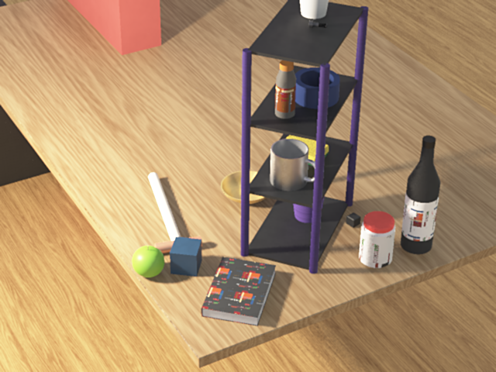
How far is the cube @ (186, 256) to the bottle @ (285, 91) (m)? Just the number.
0.4
Depth reading at the hammer @ (165, 214) (m)? Just the number.
2.7
So how far away from us is the cube @ (186, 256) in this picture (m)? Just the number.
2.5
Can you see whether pixel (132, 182) or the bottle @ (285, 91) is farther from the camera?
pixel (132, 182)
